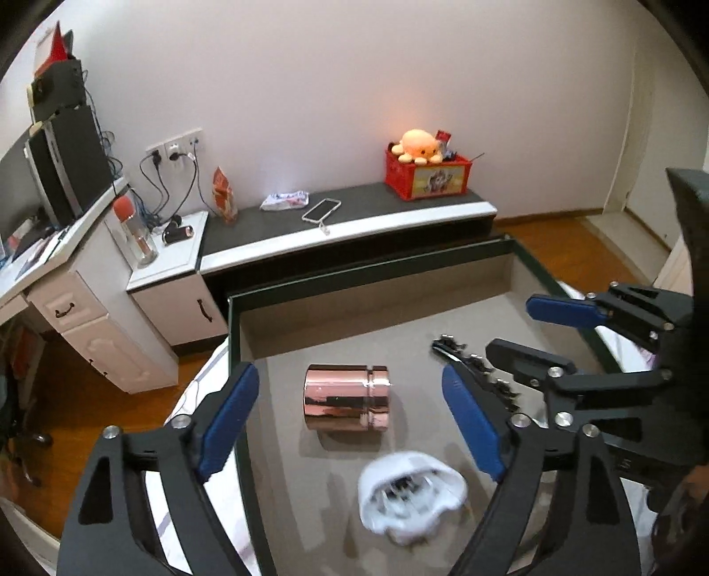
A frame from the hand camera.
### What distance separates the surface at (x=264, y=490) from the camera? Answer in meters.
Roughly 0.126 m.

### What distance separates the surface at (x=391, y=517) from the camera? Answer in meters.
Roughly 0.108 m.

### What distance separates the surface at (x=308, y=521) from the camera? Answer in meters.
Roughly 0.133 m.

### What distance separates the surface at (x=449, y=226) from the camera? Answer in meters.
Roughly 0.999 m.

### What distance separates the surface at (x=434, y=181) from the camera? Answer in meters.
Roughly 1.017 m.

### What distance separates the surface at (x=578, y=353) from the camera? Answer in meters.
Roughly 0.176 m.

